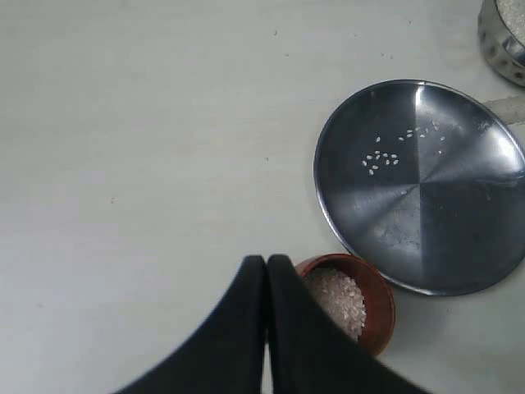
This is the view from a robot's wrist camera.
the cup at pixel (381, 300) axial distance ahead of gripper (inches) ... 5.1
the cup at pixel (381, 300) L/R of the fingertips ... right
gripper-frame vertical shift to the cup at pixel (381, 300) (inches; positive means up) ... -4.1
